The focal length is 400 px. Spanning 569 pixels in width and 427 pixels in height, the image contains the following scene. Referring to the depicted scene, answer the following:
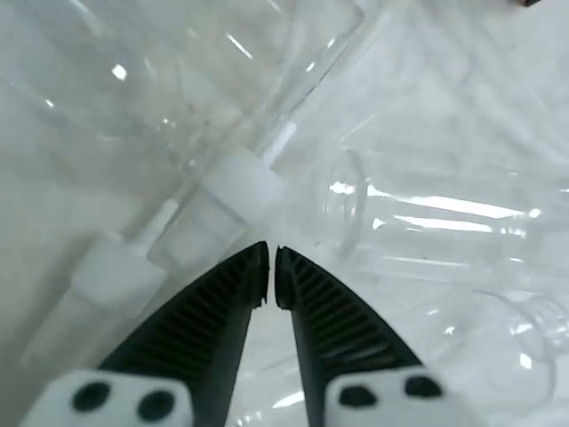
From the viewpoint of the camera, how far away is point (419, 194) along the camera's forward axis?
0.167 meters

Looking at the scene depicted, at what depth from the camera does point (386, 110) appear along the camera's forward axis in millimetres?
160

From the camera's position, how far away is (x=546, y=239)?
6.92 inches

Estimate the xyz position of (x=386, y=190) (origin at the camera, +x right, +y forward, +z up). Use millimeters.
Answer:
(38, 164, 9)

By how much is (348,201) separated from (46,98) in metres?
0.112

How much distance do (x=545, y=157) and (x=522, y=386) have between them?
3.98 inches

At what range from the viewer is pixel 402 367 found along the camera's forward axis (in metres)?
0.085

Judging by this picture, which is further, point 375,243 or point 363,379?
point 375,243

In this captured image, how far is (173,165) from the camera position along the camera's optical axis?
14.2 cm

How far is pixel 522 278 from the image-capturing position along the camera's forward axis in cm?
17.5

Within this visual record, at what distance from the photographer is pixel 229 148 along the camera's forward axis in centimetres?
14.4

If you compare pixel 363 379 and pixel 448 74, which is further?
pixel 448 74

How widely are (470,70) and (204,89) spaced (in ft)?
0.356

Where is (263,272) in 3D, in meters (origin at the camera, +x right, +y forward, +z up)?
(-0.010, 0.135, -0.020)

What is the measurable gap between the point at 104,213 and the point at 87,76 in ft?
0.151

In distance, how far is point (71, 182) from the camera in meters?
0.135

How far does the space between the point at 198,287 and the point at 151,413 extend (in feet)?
0.150

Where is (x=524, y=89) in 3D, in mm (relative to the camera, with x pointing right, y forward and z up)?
(100, 172, 53)

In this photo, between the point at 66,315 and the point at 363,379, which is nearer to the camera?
the point at 363,379

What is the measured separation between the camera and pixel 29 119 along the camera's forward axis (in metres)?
0.132

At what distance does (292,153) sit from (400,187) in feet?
0.159
